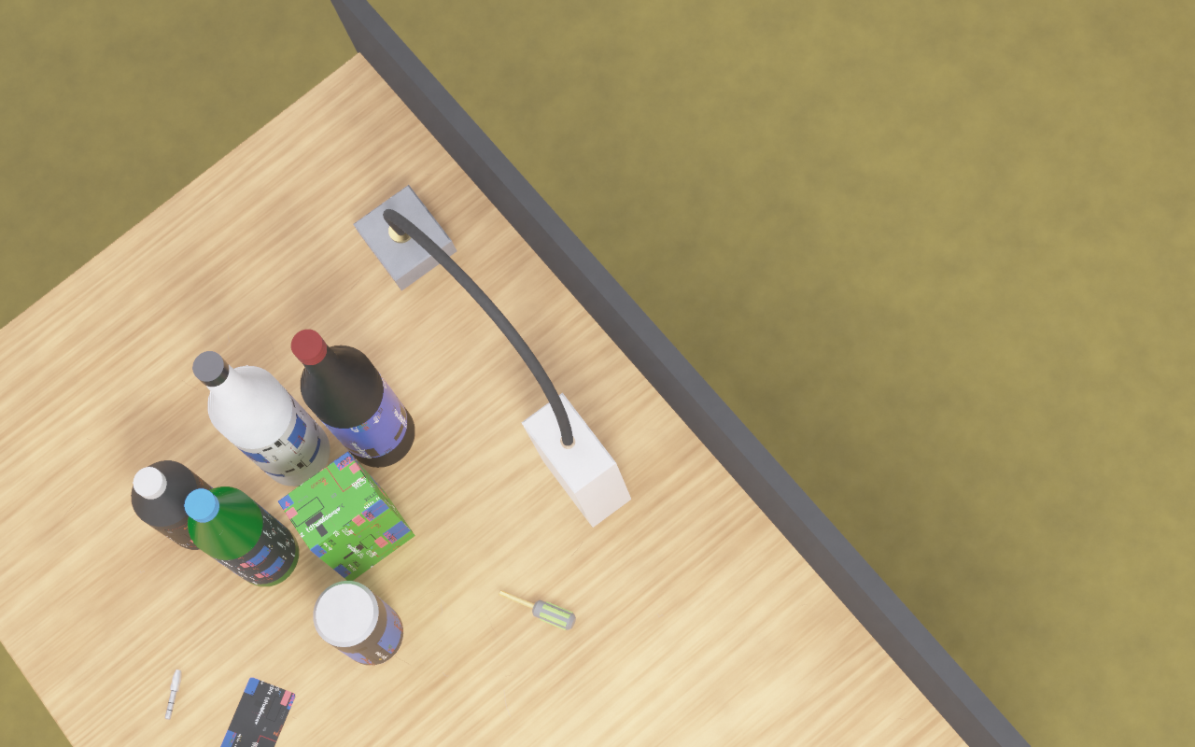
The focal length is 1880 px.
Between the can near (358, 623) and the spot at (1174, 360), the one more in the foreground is the can near (358, 623).
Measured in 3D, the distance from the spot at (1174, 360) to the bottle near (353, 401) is 1.44 metres.
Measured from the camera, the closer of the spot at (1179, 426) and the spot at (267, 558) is the spot at (267, 558).
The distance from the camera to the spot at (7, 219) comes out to 3.07 metres.
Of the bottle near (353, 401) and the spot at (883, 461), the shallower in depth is the bottle near (353, 401).
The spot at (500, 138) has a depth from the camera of 3.01 metres.
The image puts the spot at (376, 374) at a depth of 1.86 metres.
